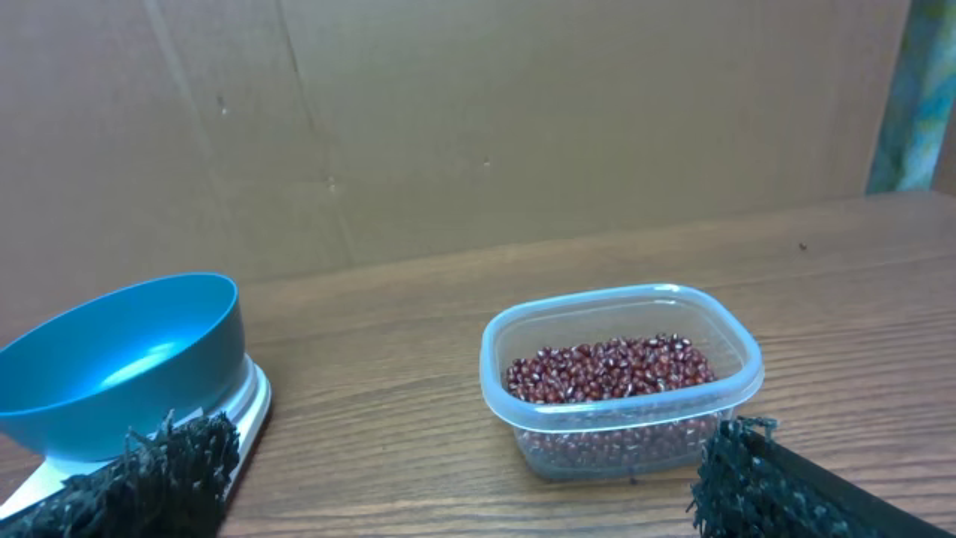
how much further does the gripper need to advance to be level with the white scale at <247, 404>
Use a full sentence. The fingertips would come level with the white scale at <247, 404> after a forward move of 0.220 meters.
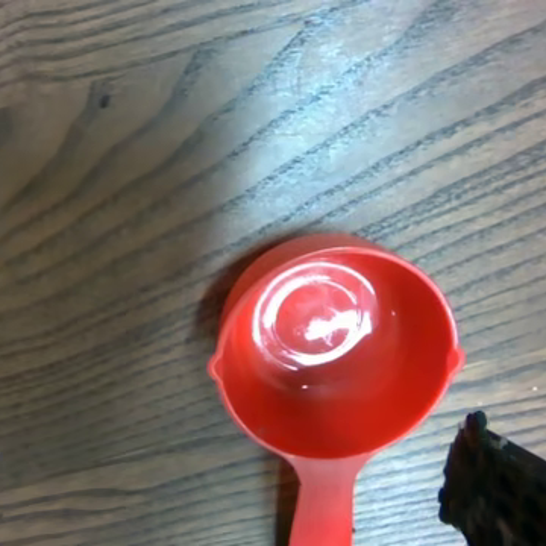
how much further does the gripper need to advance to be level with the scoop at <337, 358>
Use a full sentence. The fingertips would come level with the scoop at <337, 358> after a forward move of 0.060 meters.
